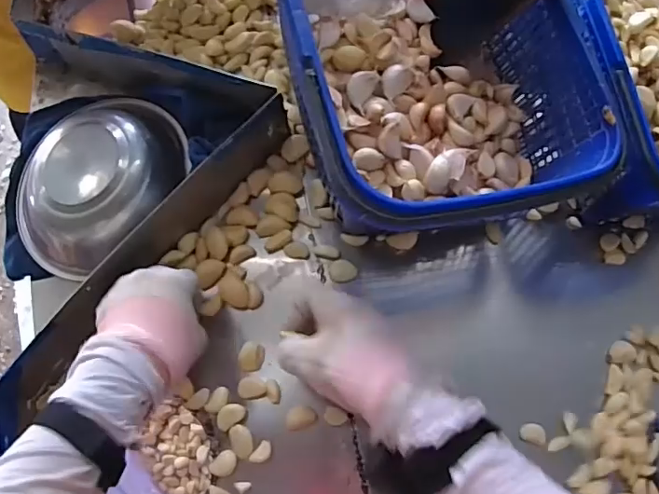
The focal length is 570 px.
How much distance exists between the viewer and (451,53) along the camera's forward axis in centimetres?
50.5

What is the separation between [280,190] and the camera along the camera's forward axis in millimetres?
537

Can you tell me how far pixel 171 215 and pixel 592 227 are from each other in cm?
42.2

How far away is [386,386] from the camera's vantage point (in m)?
0.371

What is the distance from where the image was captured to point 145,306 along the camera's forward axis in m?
0.411

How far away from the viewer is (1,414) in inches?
16.48

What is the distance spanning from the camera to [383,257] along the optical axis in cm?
54.4

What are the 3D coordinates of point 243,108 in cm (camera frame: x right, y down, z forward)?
(-8.0, -12.9, 51.6)

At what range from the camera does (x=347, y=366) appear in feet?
1.265

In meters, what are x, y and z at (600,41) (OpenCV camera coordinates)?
(0.230, -0.186, 0.435)

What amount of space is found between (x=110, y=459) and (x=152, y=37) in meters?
0.470

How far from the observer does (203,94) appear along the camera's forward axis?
20.50 inches

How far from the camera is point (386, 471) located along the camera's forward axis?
0.402 m

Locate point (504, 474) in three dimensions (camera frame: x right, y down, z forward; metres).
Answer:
(0.111, 0.145, 0.332)
